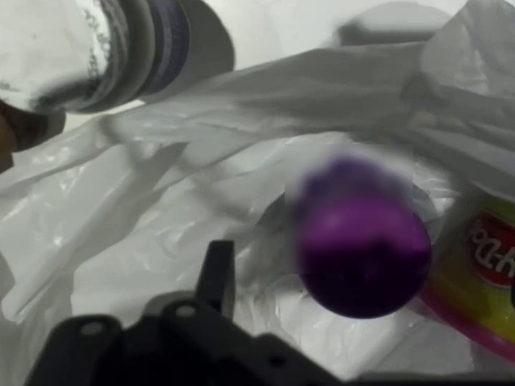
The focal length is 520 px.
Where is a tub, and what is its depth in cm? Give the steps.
Position in the image: (364, 259)
Edges: (296, 266), (414, 211)
Size in the image = sqrt((414 - 296)^2 + (266 - 211)^2) = 130 px
Physical size ≈ 4.3 cm
Depth = focal length * physical size / size in the image = 520 * 4.3 / 130 = 17.2 cm
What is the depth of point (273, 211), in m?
0.215
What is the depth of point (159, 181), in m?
0.195
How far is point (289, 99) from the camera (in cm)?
16.1
